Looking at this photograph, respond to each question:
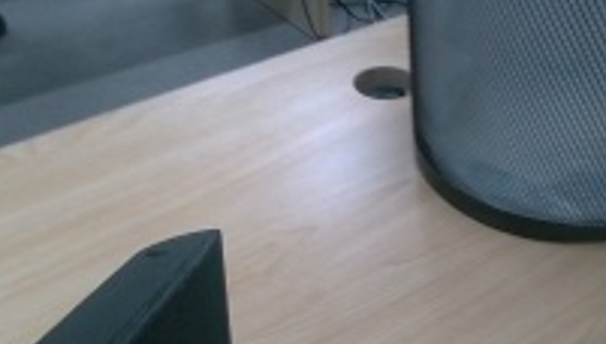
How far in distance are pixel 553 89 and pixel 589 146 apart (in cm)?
4.0

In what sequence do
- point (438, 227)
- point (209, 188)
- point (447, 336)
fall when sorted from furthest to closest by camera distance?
point (209, 188) → point (438, 227) → point (447, 336)

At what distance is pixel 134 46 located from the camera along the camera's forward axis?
6.203ft

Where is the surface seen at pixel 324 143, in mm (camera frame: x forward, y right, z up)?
(448, 16, 19)

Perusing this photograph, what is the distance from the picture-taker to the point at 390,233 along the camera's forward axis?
374 millimetres

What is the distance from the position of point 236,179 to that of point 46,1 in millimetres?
1922

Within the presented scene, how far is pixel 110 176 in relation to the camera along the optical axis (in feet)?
1.425

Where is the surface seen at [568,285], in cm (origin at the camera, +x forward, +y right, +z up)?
(33.1, 14.2, -6.0)

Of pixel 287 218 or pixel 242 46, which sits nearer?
pixel 287 218

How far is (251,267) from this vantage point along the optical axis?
1.184ft

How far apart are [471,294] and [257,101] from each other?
23.4cm

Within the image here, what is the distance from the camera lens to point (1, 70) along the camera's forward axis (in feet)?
5.923

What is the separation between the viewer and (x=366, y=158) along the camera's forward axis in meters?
0.433

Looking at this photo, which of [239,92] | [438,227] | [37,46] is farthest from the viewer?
[37,46]

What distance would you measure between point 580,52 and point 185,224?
0.236 meters

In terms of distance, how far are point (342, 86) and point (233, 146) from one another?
0.105 metres

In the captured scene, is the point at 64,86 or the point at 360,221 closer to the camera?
the point at 360,221

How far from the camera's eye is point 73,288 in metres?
0.360

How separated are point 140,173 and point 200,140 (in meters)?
0.048

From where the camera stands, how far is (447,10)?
1.063 ft

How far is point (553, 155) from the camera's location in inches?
13.02

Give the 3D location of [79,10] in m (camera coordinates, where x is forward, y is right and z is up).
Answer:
(2.083, -0.638, 0.465)

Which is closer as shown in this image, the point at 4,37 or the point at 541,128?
the point at 541,128
